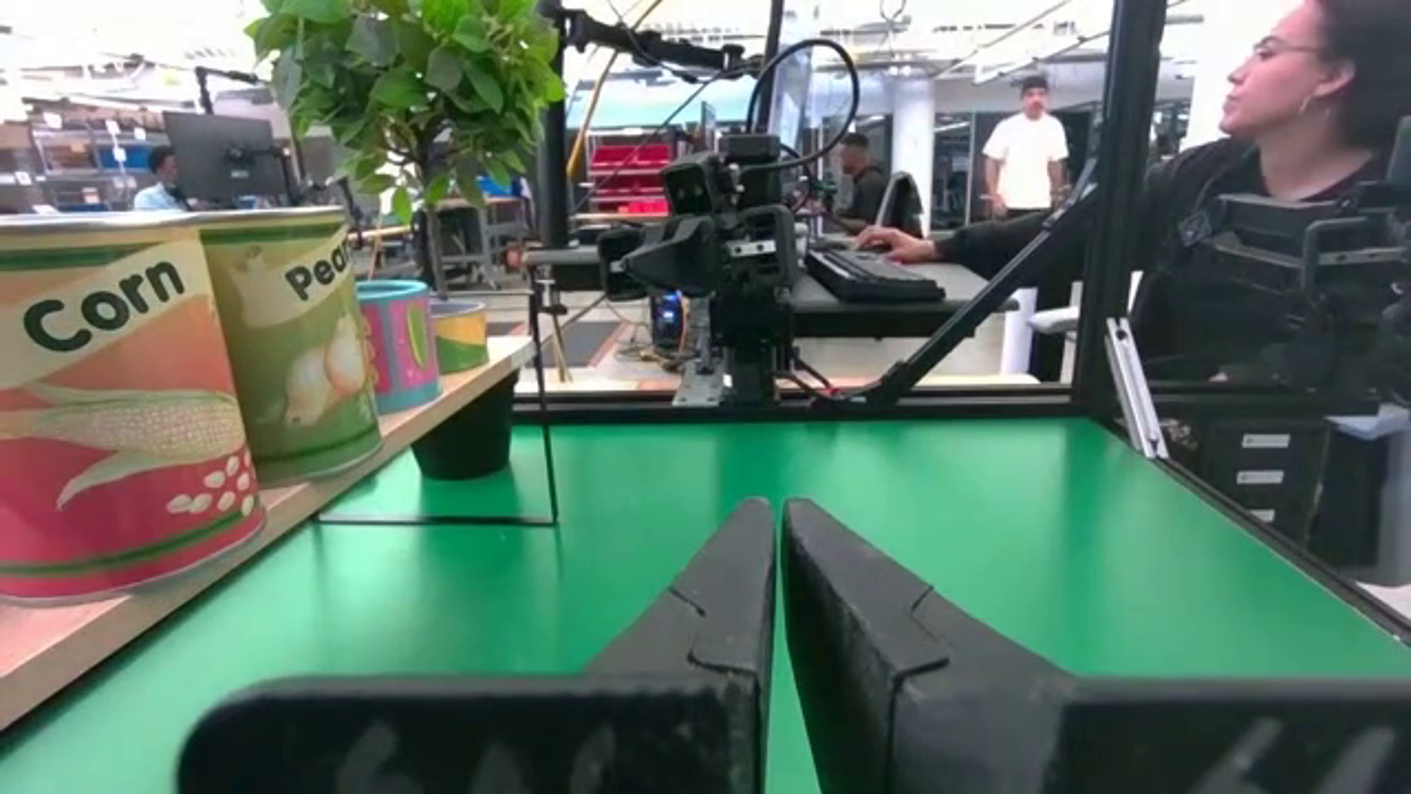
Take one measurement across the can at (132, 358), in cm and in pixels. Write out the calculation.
Real size ≈ 10.0 cm
Endpoints: (132, 215), (132, 585)
Size in pixels = 585 − 215 = 370 px
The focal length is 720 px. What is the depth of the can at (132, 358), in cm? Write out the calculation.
Distance = focal length × real size ÷ size in pixels = 720 × 10.0 ÷ 370 = 19.5 cm
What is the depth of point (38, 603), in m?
0.19
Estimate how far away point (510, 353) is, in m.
0.48
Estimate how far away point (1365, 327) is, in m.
0.74
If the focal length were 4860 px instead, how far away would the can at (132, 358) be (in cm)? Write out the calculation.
Distance = focal length × real size ÷ size in pixels = 4860 × 10.0 ÷ 370 = 131.4 cm
